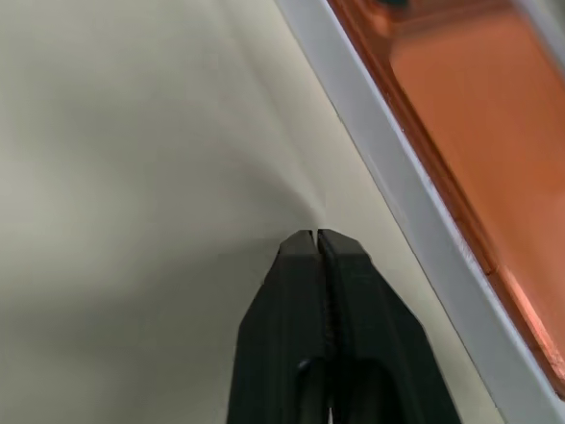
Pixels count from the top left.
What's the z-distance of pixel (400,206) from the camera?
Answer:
Approximately 11.6 cm.
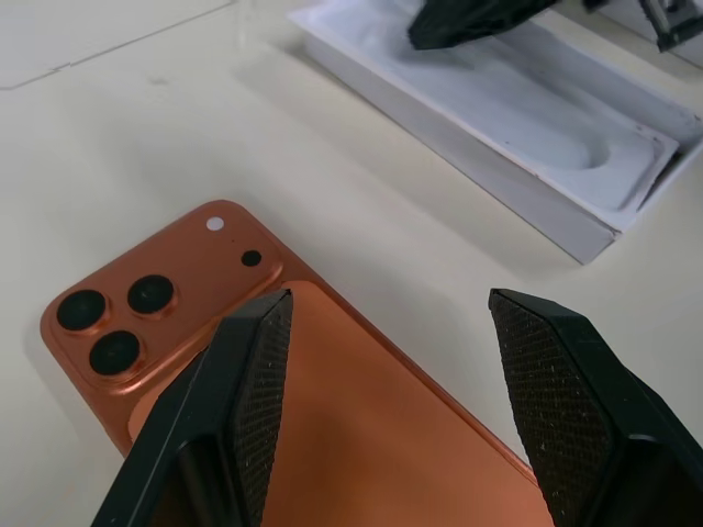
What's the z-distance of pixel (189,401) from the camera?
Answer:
Approximately 6.3 cm.
